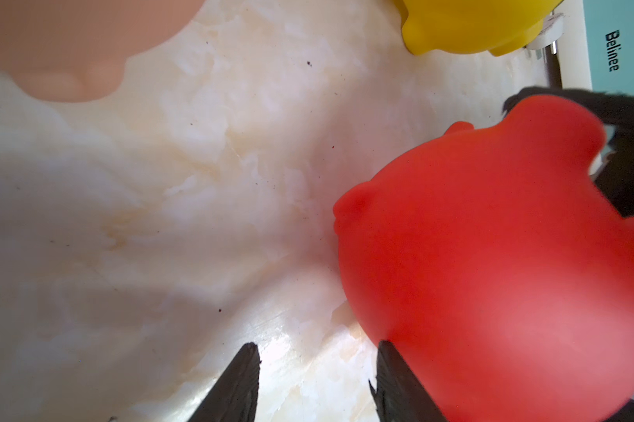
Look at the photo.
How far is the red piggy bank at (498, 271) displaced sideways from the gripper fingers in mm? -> Right: 55 millimetres
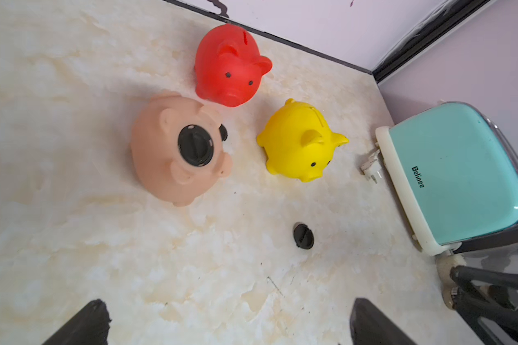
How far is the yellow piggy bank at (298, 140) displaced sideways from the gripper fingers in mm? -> Right: 105 millimetres
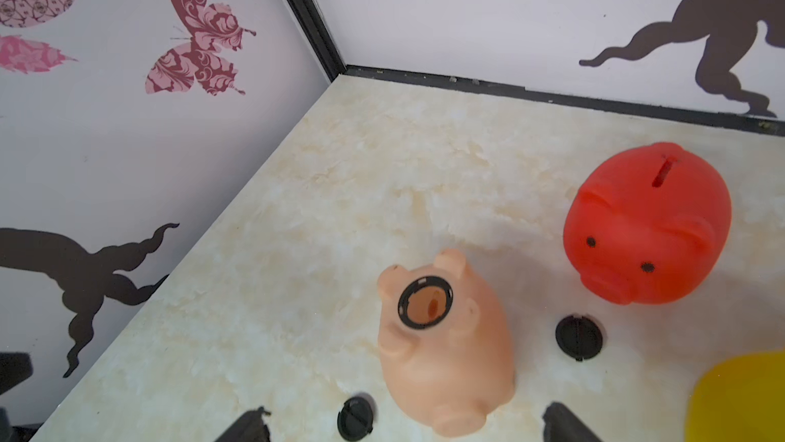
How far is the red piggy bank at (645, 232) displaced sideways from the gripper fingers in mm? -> Right: 160 millimetres
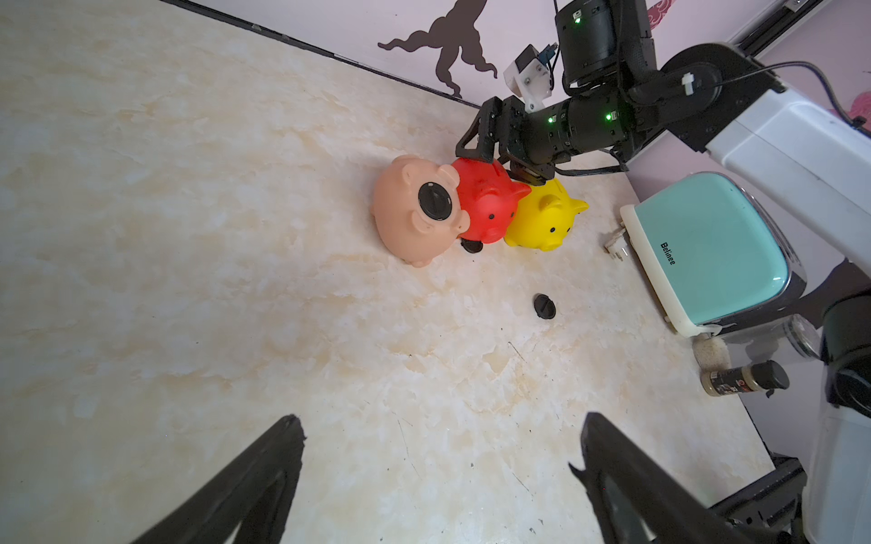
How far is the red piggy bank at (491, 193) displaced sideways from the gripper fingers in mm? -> Right: 63 millimetres
